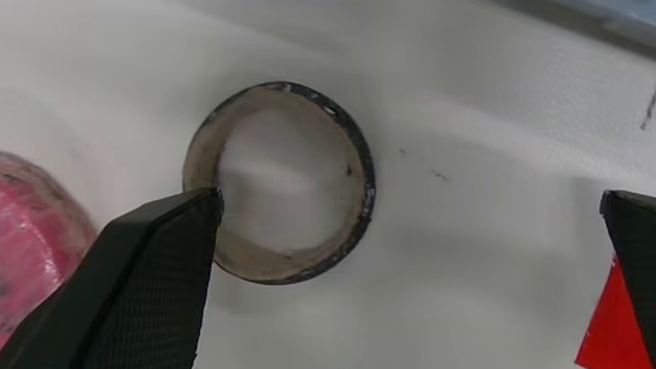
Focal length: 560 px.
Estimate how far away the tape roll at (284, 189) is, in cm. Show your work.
Physical size ≈ 4.1 cm
Endpoints: (242, 91), (321, 273)
Size in pixels = sqrt((321 - 242)^2 + (273 - 91)^2) = 198 px
Depth = focal length * physical size / size in pixels = 560 * 4.1 / 198 = 11.6 cm
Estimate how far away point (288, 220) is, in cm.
11.8
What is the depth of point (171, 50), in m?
0.118
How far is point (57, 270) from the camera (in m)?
0.114
